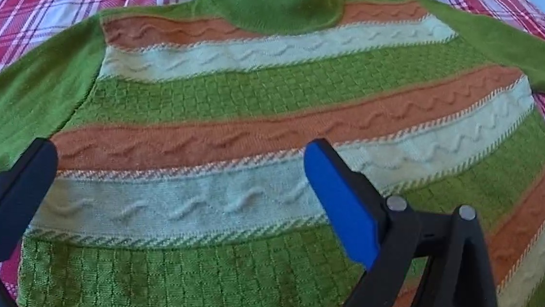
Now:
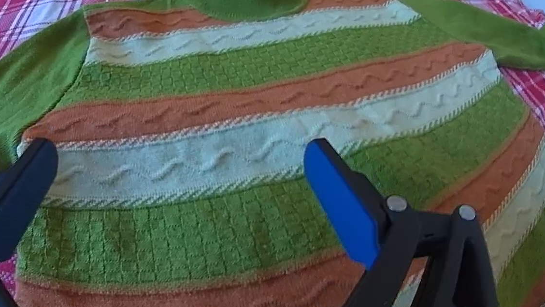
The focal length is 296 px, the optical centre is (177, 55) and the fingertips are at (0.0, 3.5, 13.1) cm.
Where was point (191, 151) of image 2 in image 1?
[215, 189]
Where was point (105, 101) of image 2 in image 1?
[120, 124]
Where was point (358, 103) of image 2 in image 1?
[399, 137]
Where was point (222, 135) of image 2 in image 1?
[252, 173]
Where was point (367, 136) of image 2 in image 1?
[408, 178]
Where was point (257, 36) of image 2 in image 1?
[290, 52]
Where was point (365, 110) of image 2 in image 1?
[406, 145]
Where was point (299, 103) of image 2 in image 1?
[337, 136]
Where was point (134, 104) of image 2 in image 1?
[152, 129]
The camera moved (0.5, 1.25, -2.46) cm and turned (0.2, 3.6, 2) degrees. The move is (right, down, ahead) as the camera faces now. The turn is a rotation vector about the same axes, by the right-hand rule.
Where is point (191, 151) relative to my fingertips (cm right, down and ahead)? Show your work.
In image 1: (215, 189)
Lens distortion: too large to triangulate
Depth by eye ≈ 16.1 cm
Right of the camera ≈ 0.7 cm
Down from the camera ≈ 5.4 cm
From the fingertips = (right, down, depth) − fingertips = (0.7, 5.4, 16.1) − (0.0, 3.5, 13.1) = (0.7, 1.9, 3.0) cm
Would the fingertips close on that exact spot? no
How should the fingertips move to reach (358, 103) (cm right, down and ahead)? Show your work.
In image 1: (399, 137)
Lens distortion: too large to triangulate
Depth by eye ≈ 16.3 cm
Right of the camera ≈ 11.6 cm
Down from the camera ≈ 3.1 cm
From the fingertips = (right, down, depth) − fingertips = (11.6, 3.1, 16.3) − (0.0, 3.5, 13.1) = (11.6, -0.4, 3.2) cm
Would the fingertips close on that exact spot? no
